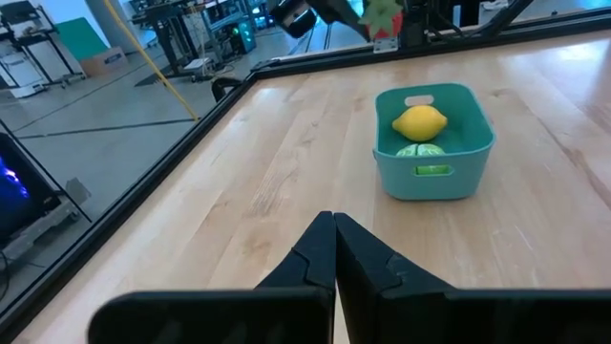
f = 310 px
Is the yellow lemon too wide for fingers limited to a 0.84 inches opening?
(A) No
(B) Yes
(B) Yes
what sideways direction should the teal tupperware move in to be centred in the image horizontally?
(A) left
(B) right
(A) left
which way would the yellow lemon have to go, left or right, to be in the middle of the frame horizontally?
(A) left
(B) right
(A) left
